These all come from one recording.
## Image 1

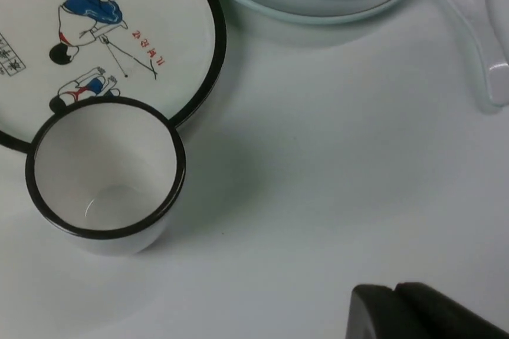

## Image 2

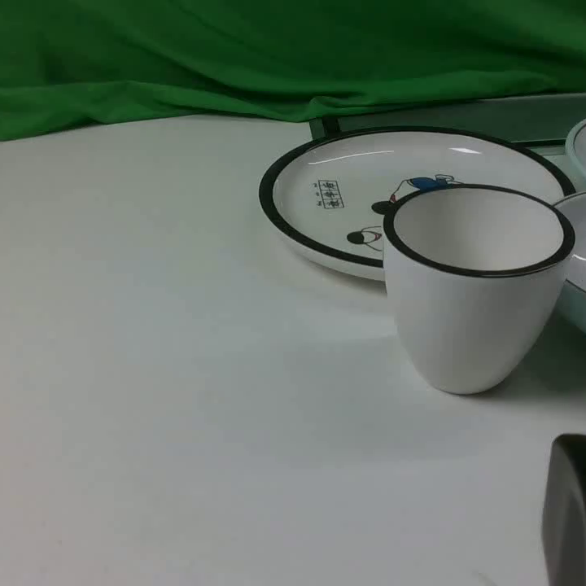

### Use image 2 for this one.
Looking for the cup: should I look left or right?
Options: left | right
right

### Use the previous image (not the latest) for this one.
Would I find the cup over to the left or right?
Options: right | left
left

